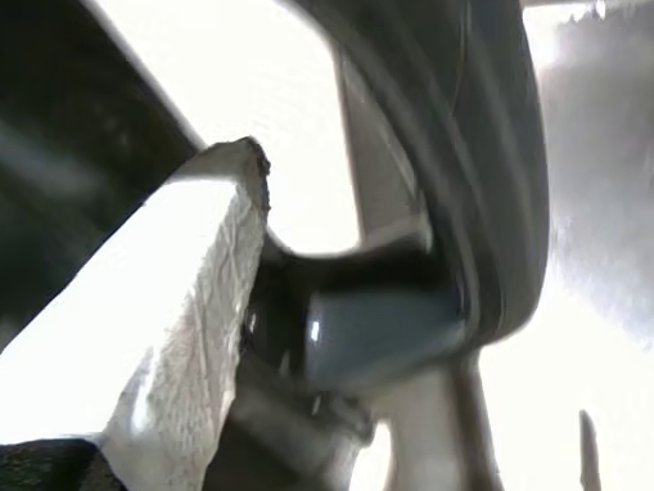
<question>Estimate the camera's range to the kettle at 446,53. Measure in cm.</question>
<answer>9.3 centimetres</answer>
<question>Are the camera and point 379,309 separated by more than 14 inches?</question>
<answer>no</answer>
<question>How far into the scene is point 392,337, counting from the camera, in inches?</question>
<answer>6.6 inches</answer>
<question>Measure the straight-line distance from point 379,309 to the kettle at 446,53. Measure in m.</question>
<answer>0.082 metres</answer>
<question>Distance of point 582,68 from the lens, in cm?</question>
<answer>53.7 centimetres</answer>
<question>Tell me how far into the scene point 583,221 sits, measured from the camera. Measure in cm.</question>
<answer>49.6 centimetres</answer>
